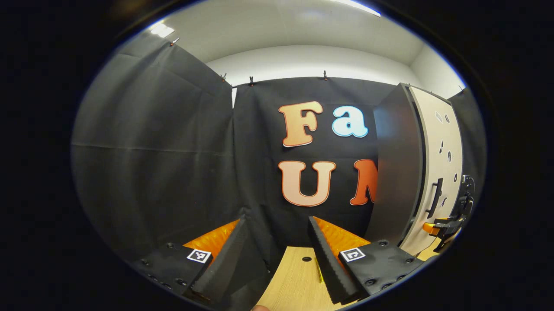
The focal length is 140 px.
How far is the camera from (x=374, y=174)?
0.675 m

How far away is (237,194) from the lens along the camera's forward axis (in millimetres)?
860

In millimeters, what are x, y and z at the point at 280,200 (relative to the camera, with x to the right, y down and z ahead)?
(34, 323, 884)

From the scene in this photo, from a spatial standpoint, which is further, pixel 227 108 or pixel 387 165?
pixel 227 108

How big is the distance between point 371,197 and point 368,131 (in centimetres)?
46.6

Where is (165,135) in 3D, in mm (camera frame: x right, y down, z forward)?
(-426, -96, 407)

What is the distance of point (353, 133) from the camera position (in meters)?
0.756

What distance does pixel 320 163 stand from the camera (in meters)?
0.803

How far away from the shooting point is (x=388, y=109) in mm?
418

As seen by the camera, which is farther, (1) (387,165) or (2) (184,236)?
(1) (387,165)

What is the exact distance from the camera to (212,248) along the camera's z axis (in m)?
0.083

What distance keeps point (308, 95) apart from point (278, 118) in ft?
0.929

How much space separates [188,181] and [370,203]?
3.301 ft

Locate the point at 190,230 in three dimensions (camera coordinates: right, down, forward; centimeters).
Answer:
(-38.6, 37.2, 45.8)

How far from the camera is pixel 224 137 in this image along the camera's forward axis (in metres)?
0.820

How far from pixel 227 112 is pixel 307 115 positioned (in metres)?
0.537

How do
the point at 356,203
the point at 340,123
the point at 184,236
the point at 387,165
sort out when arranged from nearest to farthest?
the point at 184,236, the point at 387,165, the point at 356,203, the point at 340,123

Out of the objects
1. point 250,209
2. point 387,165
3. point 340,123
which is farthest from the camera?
point 250,209

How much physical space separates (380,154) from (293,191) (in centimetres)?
57.2

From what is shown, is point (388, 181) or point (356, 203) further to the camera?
point (356, 203)

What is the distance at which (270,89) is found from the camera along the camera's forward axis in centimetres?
93.1

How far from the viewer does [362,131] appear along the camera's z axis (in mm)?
736

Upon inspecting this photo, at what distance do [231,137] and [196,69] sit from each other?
1.816ft
